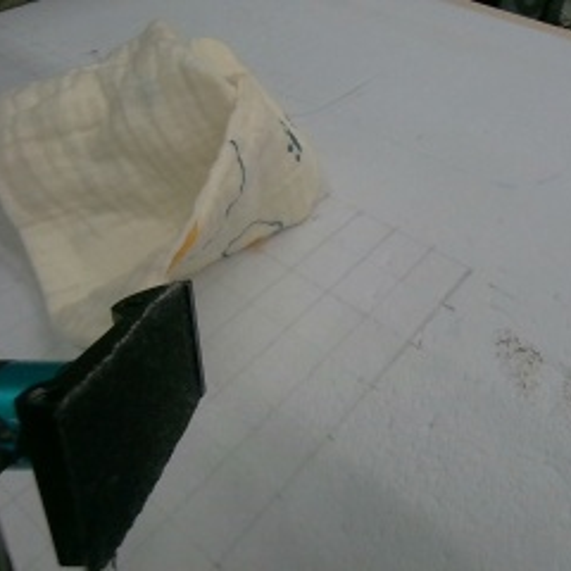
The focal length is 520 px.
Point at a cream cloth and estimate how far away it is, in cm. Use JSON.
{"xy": [153, 162], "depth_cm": 20.2}
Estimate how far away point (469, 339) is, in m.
0.195
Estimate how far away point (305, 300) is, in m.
0.203
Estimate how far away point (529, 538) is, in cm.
14.8
